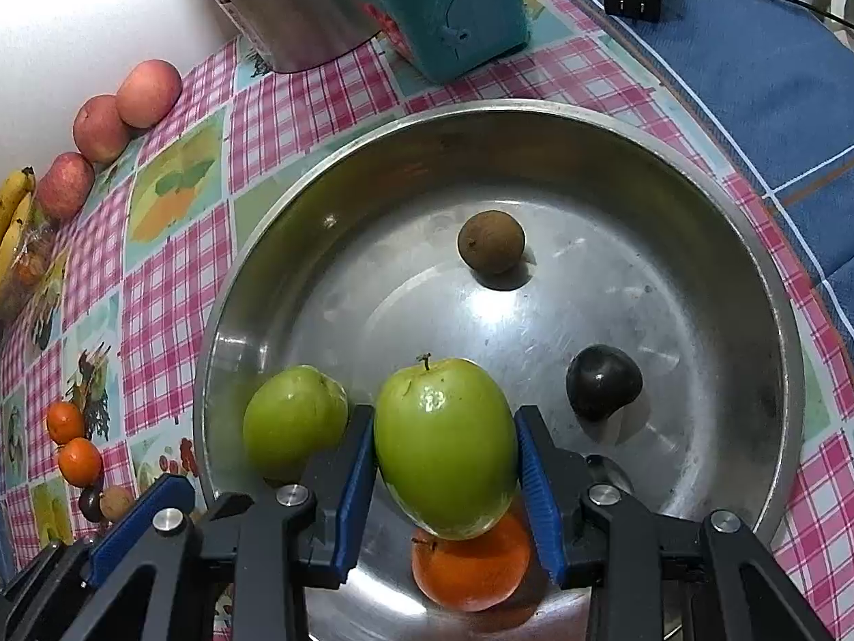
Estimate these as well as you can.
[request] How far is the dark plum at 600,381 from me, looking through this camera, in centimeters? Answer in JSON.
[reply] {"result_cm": 12.6}
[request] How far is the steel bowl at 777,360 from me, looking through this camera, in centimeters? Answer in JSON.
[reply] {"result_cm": 10.0}
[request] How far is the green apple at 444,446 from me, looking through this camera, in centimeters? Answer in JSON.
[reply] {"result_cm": 9.4}
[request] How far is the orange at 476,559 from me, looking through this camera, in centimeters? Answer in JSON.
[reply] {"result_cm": 11.0}
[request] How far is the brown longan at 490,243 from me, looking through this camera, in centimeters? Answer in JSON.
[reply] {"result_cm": 15.2}
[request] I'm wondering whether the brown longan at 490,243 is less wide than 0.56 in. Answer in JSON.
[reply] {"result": false}
